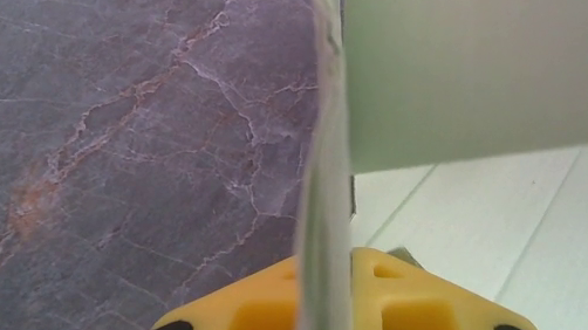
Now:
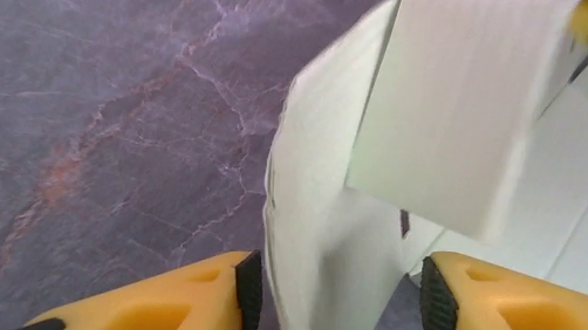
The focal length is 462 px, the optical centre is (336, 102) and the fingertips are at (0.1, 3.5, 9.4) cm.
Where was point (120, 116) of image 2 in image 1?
[107, 126]
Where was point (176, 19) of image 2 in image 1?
[172, 8]
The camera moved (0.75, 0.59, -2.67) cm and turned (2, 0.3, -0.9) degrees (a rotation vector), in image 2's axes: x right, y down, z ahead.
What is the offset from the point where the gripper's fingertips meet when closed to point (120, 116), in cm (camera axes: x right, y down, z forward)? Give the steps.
In image 1: (107, 126)
Lens distortion: small
With the camera's turn undone = (107, 126) rotated by (-2, -0.3, 0.9) degrees = (103, 139)
Parallax in y = 139 - 116 = 23 px
Pixels from centre = 139 - 102 = 37 px
Depth = (focal length * move down - pixels from centre * move ahead) / parallax = (462 * 0.59 - 37 * (-2.67)) / 23 = (272.58 - (-98.79)) / 23 = 371.37 / 23 = 16.1 cm
Right of the camera = (x - centre x) * depth / focal length = (120 - 336) * 16.1 / 462 = -7.5 cm
Down from the camera = (y - centre y) * depth / focal length = (116 - 102) * 16.1 / 462 = 0.5 cm
From the fingertips = (right, down, depth) - fingertips = (-7.5, 0.5, 16.1) - (0.1, 3.5, 9.4) = (-7.6, -3.0, 6.7) cm
Between the fingers? no
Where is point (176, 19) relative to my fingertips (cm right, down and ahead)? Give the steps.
In image 1: (172, 8)
Lens distortion: small
With the camera's turn undone = (172, 8) rotated by (-2, -0.3, 0.9) degrees = (172, 22)
Parallax in x = 172 - 176 = -4 px, too small to triangulate
Estimated depth ~ 19.6 cm
Right of the camera = (x - centre x) * depth / focal length = (176 - 336) * 19.6 / 462 = -6.8 cm
Down from the camera = (y - centre y) * depth / focal length = (19 - 102) * 19.6 / 462 = -3.5 cm
From the fingertips = (right, down, depth) - fingertips = (-6.8, -3.5, 19.6) - (0.1, 3.5, 9.4) = (-6.9, -7.0, 10.2) cm
Between the fingers? no
